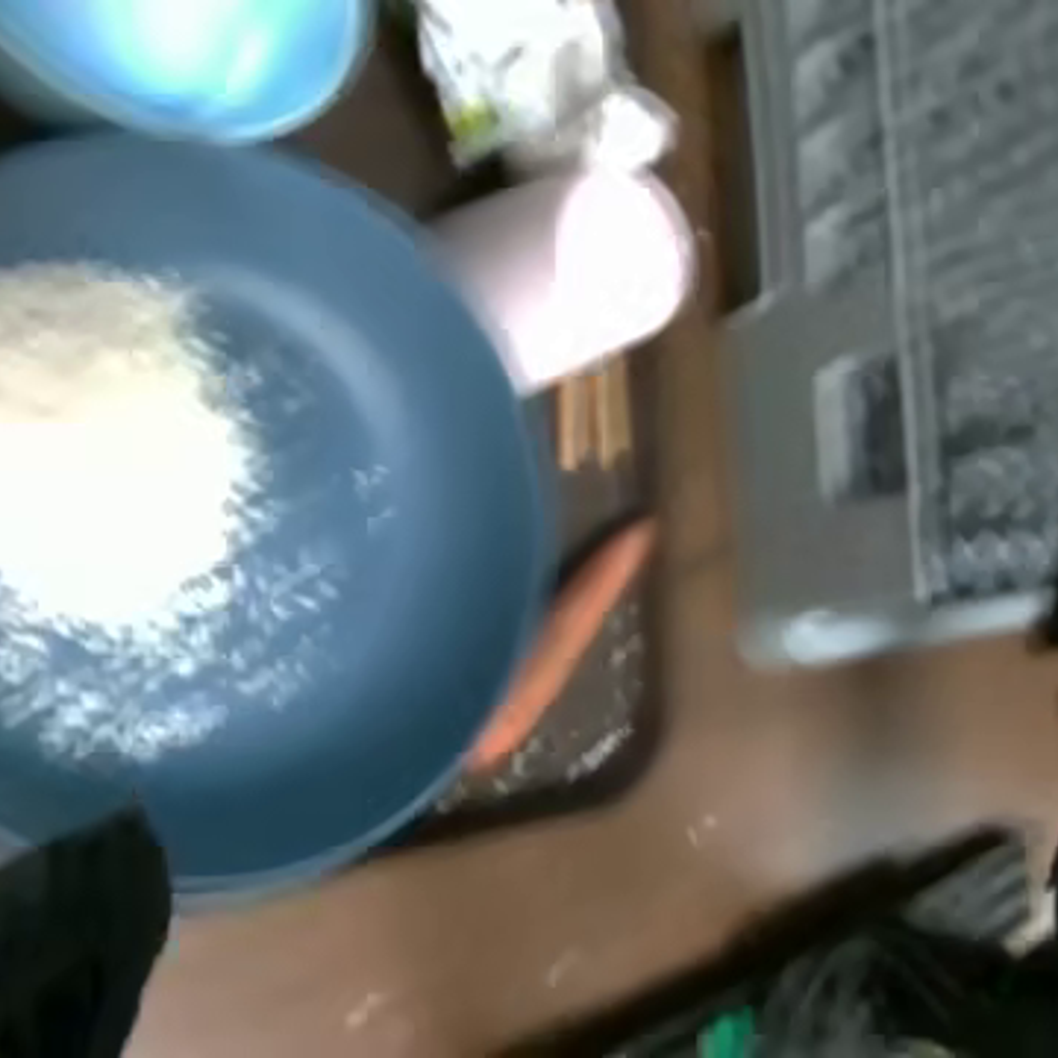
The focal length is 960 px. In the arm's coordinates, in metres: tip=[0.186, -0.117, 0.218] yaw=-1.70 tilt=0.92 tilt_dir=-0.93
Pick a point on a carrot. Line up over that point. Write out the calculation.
Carrot: at (586, 601)
Spot straight below the gripper: (36, 727)
Offset right in the picture ≈ 0.185 m
Offset up in the picture ≈ 0.042 m
Picture right, in the arm's axes = (cos(yaw), sin(yaw)) = (cos(-1.70), sin(-1.70)) = (-0.129, -0.992)
Picture up, in the arm's axes = (-sin(yaw), cos(yaw)) = (0.992, -0.129)
Move = offset right * picture right + offset up * picture up = 0.185 * (-0.129, -0.992) + 0.042 * (0.992, -0.129) = (0.018, -0.189) m
Target = tip + move = (0.186, -0.117) + (0.018, -0.189) = (0.204, -0.306) m
Length of the move = sqrt(0.018^2 + (-0.189)^2) = 0.190 m
Lined up before the move (within 0.02 m)? 0.190 >= 0.02, so no
